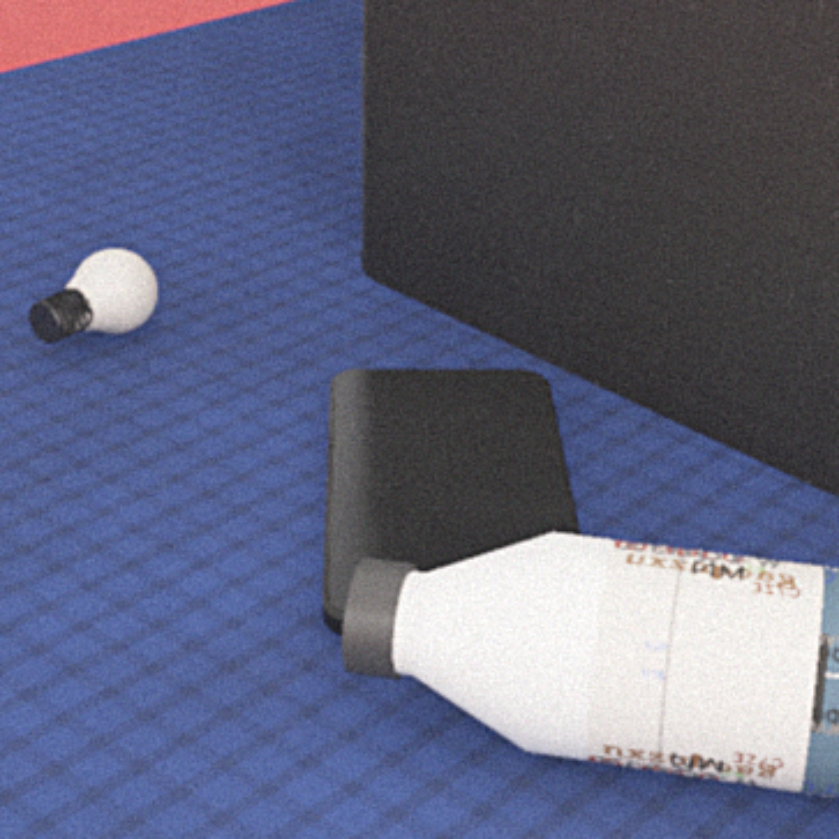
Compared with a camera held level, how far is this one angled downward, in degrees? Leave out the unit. 27
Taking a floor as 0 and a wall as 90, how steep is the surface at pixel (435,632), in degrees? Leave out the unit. 64
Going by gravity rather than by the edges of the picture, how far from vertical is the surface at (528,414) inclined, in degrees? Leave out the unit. 90
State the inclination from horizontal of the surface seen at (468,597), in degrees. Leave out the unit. 39
